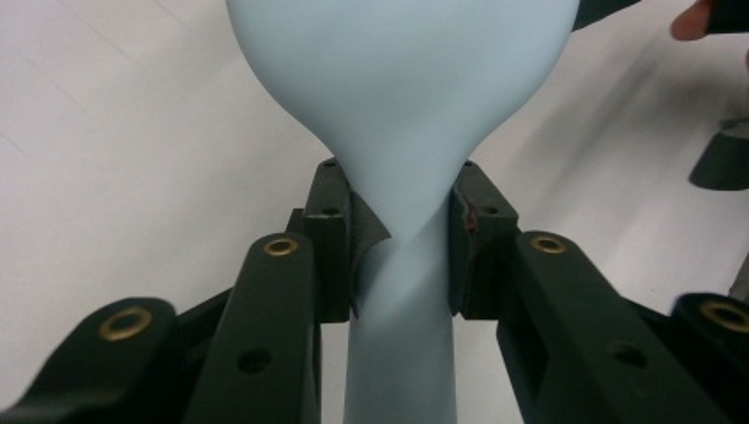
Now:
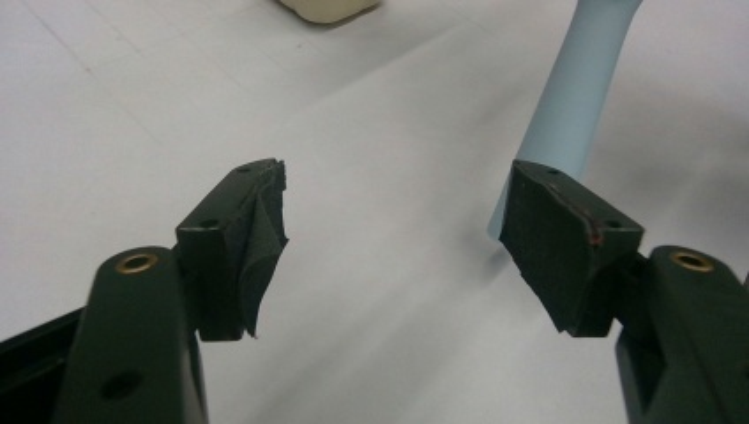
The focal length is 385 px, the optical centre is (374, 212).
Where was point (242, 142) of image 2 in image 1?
[136, 139]
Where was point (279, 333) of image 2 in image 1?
hidden
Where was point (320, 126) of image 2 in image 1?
[235, 103]
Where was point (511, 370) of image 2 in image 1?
[472, 395]
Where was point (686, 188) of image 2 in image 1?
[695, 135]
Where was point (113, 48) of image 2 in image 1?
out of view
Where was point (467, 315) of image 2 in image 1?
hidden
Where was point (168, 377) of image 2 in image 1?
on the gripper
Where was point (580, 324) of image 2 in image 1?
on the gripper
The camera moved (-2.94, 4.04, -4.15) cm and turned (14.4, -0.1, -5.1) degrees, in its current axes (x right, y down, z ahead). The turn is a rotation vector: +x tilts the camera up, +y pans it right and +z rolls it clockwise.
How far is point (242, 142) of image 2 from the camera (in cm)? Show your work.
In image 1: (136, 139)
Lens distortion: small
With the camera's turn undone = (136, 139) rotated by (-14.4, 0.1, 5.1) degrees = (145, 216)
Disparity in x = 145 − 242 = -97 px
Pixels from centre = 145 − 374 = -229 px
Depth = (focal length × move right − pixels from centre × move ahead) / disparity = (385 × (-2.94) − (-229) × (-4.15)) / (-97) = (-1131.9 − 950.35) / (-97) = -2082.25 / (-97) = 21.5 cm
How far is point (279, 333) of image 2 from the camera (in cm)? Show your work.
In image 1: hidden, so can't triangulate
Depth ≈ 16.3 cm
